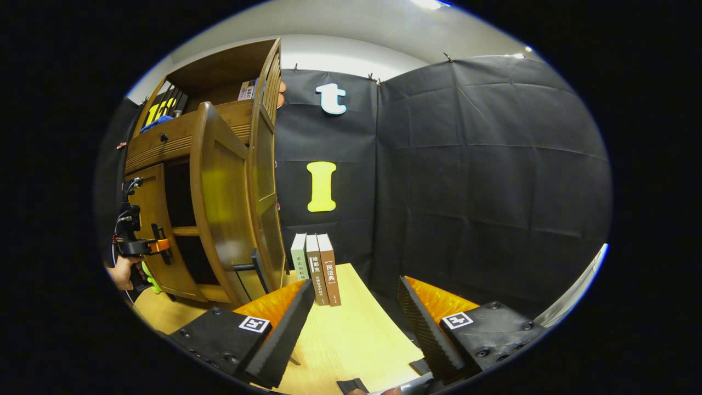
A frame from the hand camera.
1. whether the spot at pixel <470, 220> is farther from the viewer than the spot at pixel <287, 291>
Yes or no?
Yes.
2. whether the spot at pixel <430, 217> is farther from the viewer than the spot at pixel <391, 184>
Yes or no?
No.
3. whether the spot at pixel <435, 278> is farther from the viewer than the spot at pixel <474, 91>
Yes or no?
Yes.
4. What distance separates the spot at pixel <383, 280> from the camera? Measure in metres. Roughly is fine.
Roughly 0.79 metres.
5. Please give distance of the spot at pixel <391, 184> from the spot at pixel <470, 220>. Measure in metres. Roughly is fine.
I get 0.37 metres.
